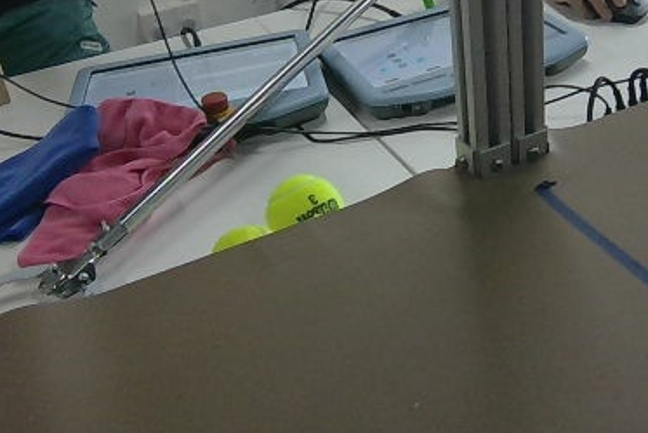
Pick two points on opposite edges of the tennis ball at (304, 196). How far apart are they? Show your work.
Real span ~ 6.1 cm
Endpoints: (267, 209), (335, 187)
Span in the image = sqrt((335 - 267)**2 + (209 - 187)**2) = 71 px
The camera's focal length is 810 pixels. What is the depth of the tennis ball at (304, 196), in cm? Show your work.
Depth = focal length * real span / span in the image = 810 * 6.1 / 71 = 69.6 cm
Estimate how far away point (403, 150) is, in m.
0.858
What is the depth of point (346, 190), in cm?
79.9
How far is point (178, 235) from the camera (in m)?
0.752
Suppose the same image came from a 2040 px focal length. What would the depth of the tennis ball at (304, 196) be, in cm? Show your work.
Depth = focal length * real span / span in the image = 2040 * 6.1 / 71 = 175.3 cm
